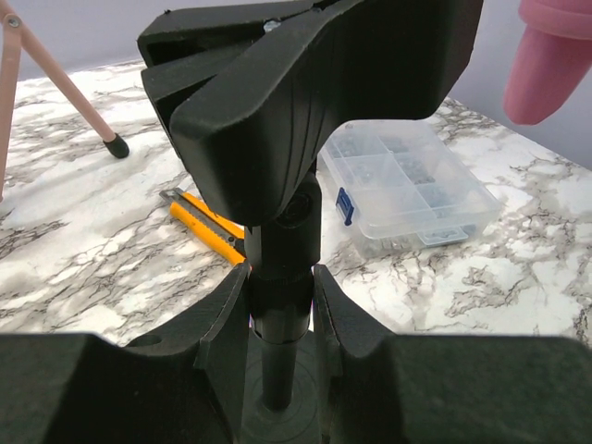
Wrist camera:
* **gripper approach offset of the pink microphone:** 3 centimeters
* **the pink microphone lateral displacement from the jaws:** Right: 9 centimeters
